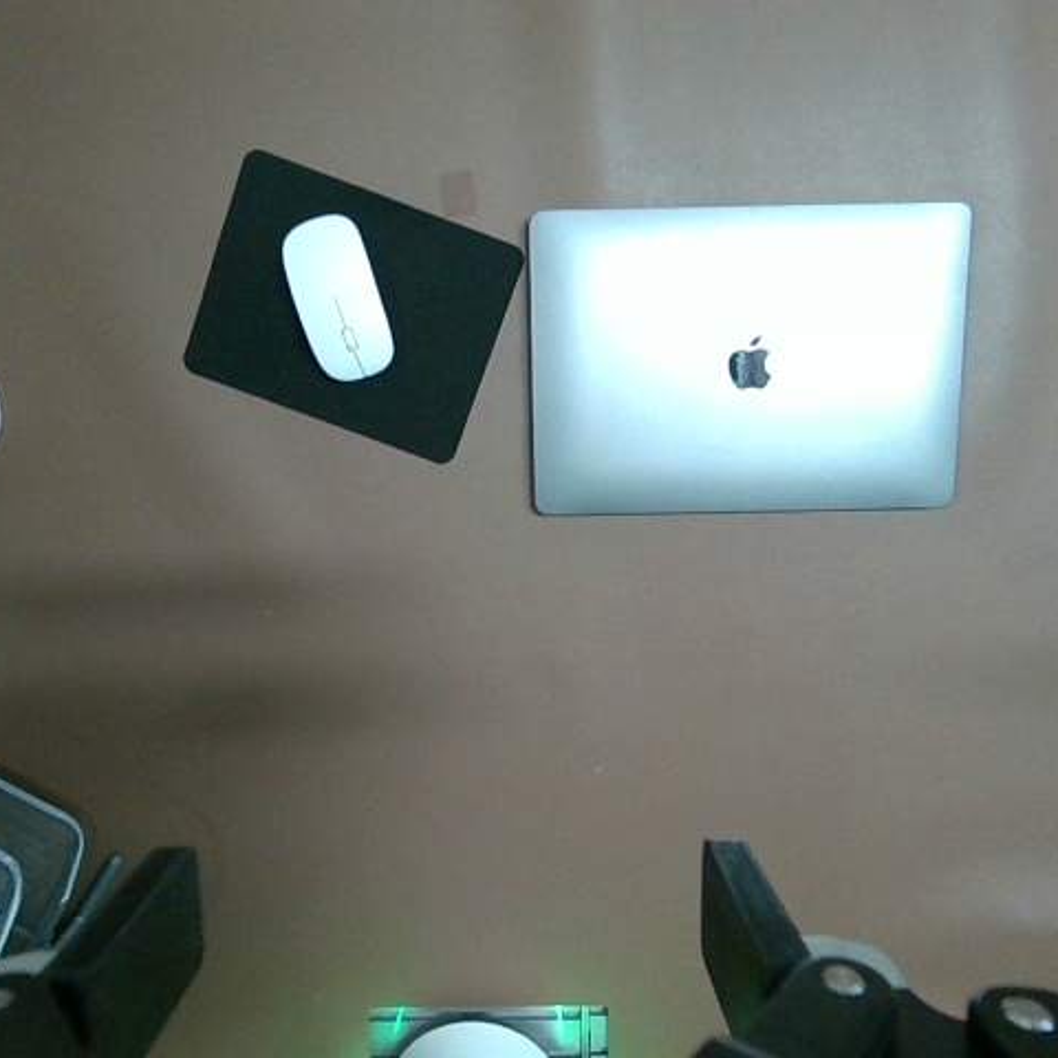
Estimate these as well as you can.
Q: Exceeds 10 cm in width: the white mouse near (338, 303)?
A: no
Q: Can you measure the dark apple logo near (750, 362) to the white mouse near (338, 303)?
A: distance from the dark apple logo near (750, 362) to the white mouse near (338, 303) is roughly 29.0 cm
Q: Tell me the distance between the camera and the white mouse near (338, 303).
A: Along the camera's viewing axis, the white mouse near (338, 303) is 58.4 cm out.
